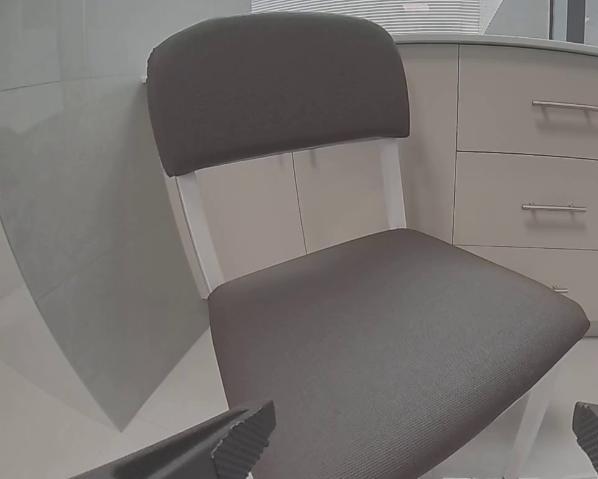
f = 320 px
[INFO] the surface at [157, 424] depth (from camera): 31.2 in.
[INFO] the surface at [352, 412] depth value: 9.0 in.
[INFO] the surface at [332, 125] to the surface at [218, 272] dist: 11.0 in.
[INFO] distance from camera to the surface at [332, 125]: 18.8 in.
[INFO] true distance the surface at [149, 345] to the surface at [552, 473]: 41.2 in.
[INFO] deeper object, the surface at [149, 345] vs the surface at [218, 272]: The surface at [149, 345].
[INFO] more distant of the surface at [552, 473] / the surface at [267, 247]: The surface at [267, 247].
